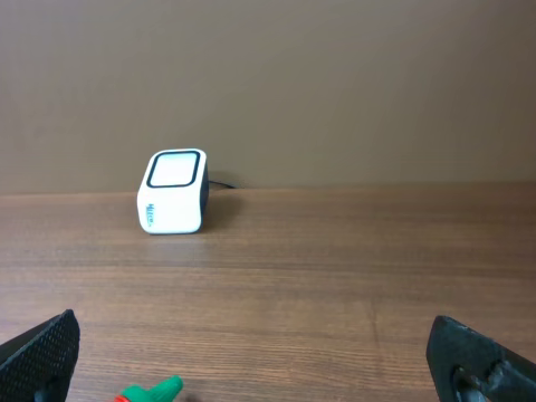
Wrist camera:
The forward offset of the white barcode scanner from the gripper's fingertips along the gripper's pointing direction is 386 millimeters.
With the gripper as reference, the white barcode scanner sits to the left.
